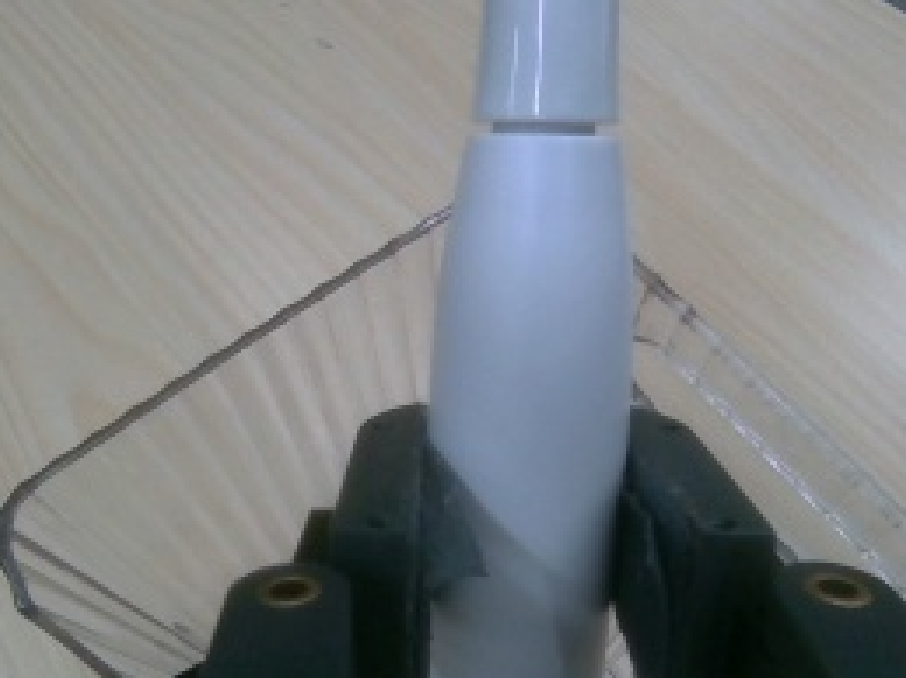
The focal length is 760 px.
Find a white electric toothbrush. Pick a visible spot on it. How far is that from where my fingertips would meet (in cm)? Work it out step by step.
Where the fingertips would meet: pixel (506, 460), depth: about 11.2 cm
White electric toothbrush: pixel (533, 347), depth: about 8.1 cm
Forward = object depth - fingertip depth = 8.1 - 11.2 = -3.1 cm
Right of the fingertips: about 0.0 cm
Down from the fingertips: about -1.4 cm
Total distance = sqrt(forward^2 + right^2 + down^2) = sqrt((-3.1)^2 + 0.0^2 + (-1.4)^2) = 3.4 cm
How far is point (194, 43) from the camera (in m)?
0.307
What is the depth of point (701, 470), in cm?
8.4
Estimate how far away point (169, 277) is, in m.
0.249
